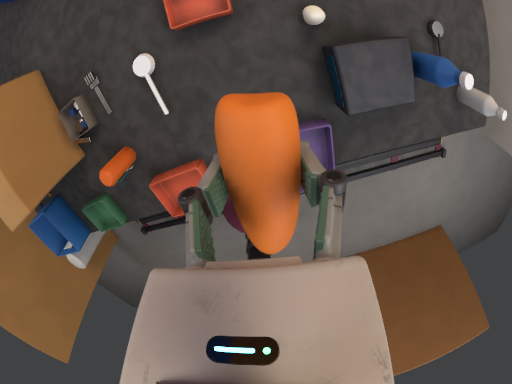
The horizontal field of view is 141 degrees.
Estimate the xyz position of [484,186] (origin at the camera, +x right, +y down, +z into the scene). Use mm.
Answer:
(2659, -64, 1356)

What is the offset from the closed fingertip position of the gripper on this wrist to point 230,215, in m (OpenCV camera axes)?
(-0.167, 0.170, 1.155)

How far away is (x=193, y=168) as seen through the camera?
1.692 feet

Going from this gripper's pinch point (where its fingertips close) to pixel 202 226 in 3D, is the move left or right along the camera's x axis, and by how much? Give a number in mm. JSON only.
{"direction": "left", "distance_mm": 33}

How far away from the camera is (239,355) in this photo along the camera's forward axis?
4.0 cm

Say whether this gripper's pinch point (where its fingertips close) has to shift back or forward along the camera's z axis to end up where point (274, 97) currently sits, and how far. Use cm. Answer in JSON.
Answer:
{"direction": "back", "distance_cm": 5.0}

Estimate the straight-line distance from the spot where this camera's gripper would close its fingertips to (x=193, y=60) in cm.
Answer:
38.9

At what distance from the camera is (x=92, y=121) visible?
1.471 feet

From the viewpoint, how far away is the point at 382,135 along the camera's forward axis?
482 millimetres

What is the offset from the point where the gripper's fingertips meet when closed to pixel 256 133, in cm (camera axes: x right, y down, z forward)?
(-0.5, -1.0, -5.2)

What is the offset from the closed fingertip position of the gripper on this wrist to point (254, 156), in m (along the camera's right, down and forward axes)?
(-0.006, 0.001, -0.046)

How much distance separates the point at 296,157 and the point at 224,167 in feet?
0.146

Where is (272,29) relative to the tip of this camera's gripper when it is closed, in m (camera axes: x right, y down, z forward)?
(0.030, -0.322, 0.188)

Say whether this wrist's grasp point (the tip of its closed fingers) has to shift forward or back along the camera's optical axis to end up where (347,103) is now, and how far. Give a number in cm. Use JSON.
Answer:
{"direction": "forward", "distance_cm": 20.2}

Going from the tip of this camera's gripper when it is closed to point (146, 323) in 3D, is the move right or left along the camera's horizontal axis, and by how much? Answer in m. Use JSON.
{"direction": "left", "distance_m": 0.039}

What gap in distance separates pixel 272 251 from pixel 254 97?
113 millimetres

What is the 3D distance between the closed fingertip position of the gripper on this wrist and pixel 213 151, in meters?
0.409

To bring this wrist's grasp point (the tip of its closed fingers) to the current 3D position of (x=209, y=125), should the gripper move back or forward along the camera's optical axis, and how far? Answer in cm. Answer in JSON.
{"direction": "forward", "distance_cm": 33.6}

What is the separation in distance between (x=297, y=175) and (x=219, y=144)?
0.170ft

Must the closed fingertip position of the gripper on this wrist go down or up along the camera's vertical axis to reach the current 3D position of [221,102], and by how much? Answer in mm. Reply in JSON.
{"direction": "up", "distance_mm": 31}
